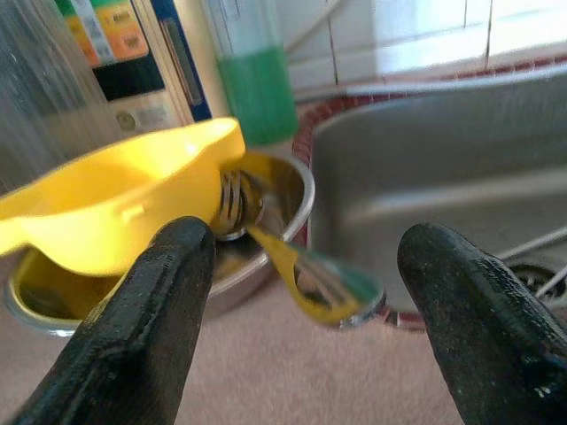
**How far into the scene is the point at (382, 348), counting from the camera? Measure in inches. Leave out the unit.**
5.2

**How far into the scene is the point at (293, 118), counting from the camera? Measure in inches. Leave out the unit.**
13.2

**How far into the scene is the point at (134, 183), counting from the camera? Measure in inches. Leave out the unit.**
8.9

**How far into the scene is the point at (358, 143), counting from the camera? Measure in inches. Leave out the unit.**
15.8

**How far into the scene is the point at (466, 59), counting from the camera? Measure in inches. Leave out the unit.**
17.2

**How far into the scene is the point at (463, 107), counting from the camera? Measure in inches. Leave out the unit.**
15.2

